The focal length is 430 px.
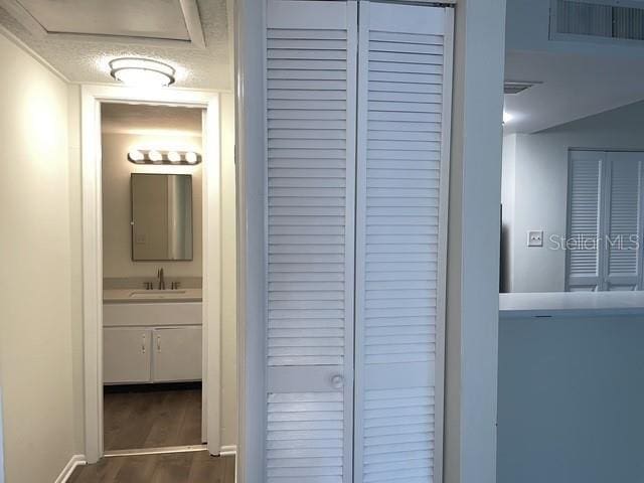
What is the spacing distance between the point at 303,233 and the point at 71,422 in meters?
2.15

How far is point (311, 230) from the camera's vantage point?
126cm

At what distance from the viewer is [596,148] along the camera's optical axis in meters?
3.64

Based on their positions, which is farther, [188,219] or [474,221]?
[188,219]

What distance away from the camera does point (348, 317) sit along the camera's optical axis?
1277 mm

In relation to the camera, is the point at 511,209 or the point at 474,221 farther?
the point at 511,209

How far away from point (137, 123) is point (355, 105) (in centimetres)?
270

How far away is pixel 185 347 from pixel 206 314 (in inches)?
37.5

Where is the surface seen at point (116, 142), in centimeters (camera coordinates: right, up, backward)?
(-176, 85, -369)

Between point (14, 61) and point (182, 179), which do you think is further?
point (182, 179)

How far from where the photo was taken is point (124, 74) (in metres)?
2.23

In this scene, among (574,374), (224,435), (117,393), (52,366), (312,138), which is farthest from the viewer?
(117,393)

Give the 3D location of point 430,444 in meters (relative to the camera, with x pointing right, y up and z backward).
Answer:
(0.34, -0.64, -1.35)

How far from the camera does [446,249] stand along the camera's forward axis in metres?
1.31

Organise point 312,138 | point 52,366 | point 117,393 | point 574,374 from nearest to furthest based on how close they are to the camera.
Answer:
point 312,138
point 574,374
point 52,366
point 117,393

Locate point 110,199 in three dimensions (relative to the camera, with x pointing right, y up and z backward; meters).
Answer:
(-1.82, 0.36, -3.71)

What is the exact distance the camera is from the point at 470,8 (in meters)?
1.22

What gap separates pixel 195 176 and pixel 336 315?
289 cm

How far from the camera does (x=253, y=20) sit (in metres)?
1.19

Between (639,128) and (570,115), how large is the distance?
3.98 feet

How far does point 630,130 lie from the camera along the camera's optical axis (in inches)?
145

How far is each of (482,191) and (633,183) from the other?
332 cm

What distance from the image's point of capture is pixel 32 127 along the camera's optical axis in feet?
6.70
